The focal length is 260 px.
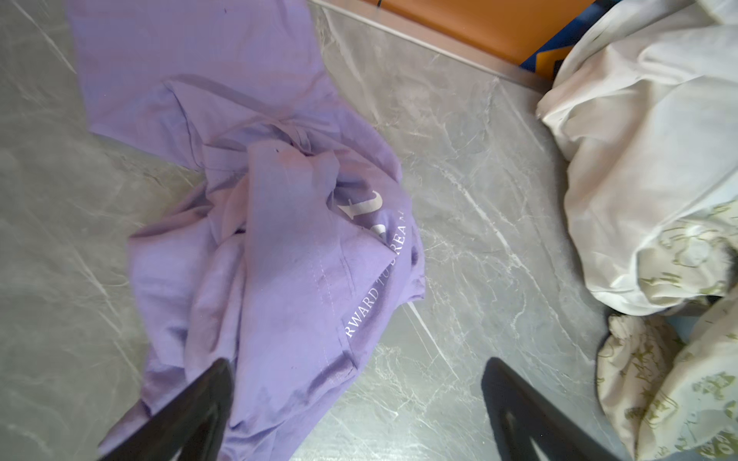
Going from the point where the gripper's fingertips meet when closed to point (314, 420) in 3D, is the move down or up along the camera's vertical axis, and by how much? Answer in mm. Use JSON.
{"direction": "down", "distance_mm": 100}

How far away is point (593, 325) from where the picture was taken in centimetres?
30.8

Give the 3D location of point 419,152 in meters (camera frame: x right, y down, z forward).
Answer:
(0.062, -0.073, 0.272)

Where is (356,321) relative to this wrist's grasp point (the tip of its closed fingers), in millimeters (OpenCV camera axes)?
(-3, 21, 115)

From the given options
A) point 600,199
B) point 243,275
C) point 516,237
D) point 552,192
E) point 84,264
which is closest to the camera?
point 243,275

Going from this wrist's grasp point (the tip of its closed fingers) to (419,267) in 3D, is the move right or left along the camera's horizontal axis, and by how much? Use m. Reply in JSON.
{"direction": "right", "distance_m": 0.056}

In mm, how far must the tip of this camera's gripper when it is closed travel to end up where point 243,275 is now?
92

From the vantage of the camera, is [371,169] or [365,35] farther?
[365,35]

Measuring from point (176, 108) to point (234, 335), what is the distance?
18.5 centimetres

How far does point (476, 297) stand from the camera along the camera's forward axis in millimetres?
272

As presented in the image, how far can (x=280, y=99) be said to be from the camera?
24.1 centimetres

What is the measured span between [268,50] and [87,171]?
175 millimetres

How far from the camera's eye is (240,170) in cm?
20.9

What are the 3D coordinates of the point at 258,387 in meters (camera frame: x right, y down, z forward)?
(-0.066, 0.097, 0.166)

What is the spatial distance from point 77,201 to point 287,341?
191 mm

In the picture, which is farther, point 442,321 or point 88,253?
point 442,321

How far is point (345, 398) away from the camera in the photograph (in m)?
0.230

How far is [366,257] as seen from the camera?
0.178 m

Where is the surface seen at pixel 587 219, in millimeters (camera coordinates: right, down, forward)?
(229, -7, 260)

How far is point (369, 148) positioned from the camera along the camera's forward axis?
0.255m

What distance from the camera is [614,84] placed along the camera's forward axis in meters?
0.248

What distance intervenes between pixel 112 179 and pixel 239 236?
0.440 ft

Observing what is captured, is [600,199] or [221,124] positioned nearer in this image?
[221,124]

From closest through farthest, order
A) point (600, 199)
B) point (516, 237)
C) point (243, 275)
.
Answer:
1. point (243, 275)
2. point (600, 199)
3. point (516, 237)

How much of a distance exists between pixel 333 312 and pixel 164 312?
0.112m

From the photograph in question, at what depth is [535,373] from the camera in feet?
0.923

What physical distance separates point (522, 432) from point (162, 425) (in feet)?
0.328
